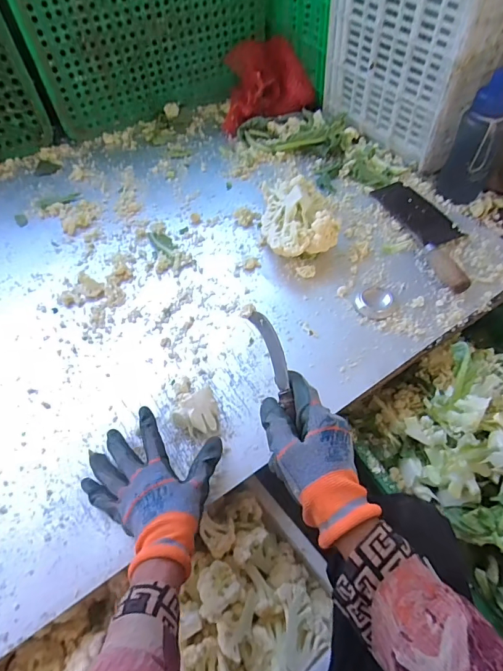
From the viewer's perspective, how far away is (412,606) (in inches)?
11.39

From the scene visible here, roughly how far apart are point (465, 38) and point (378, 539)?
2.097 ft

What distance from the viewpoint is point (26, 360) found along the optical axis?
58.7 cm

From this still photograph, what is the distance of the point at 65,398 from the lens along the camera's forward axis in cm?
55.1

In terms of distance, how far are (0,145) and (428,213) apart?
0.824 m

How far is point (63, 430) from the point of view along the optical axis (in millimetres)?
526

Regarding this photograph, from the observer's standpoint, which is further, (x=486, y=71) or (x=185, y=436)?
(x=486, y=71)

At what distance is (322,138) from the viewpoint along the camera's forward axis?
30.59 inches

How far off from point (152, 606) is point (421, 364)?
473mm

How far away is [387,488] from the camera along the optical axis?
52.0cm

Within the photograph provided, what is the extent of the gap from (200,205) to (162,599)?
2.029ft

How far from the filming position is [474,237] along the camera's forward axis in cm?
65.1

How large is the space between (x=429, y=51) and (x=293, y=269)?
1.226 ft

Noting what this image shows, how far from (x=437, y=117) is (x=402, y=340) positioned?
374 millimetres

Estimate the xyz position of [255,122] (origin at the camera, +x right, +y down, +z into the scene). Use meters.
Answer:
(0.008, -0.441, 0.837)

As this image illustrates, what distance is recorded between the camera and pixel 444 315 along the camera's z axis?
591mm

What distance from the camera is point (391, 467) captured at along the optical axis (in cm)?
55.9

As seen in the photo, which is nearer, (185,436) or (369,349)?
(185,436)

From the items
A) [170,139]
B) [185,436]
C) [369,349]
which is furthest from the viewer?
[170,139]

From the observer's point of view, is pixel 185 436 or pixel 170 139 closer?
pixel 185 436

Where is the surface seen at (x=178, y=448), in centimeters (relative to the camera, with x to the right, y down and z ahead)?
(-9.2, 14.2, 51.0)

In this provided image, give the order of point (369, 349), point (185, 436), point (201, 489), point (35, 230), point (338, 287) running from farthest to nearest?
point (35, 230) → point (338, 287) → point (369, 349) → point (185, 436) → point (201, 489)

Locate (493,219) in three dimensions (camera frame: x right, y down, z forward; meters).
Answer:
(0.405, -0.195, 0.677)
